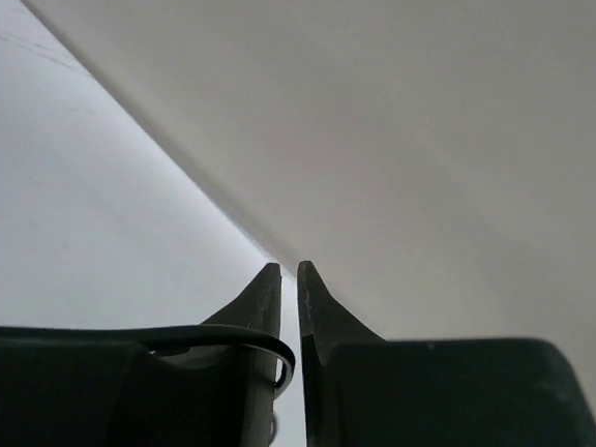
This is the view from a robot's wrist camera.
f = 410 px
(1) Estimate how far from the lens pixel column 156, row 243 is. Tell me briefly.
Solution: Estimated at 21.6 inches.
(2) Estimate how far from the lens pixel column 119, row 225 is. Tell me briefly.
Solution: Estimated at 21.1 inches.
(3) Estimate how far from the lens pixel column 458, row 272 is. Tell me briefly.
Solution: Estimated at 19.2 inches.
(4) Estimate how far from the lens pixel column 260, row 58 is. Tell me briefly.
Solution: Estimated at 18.5 inches.
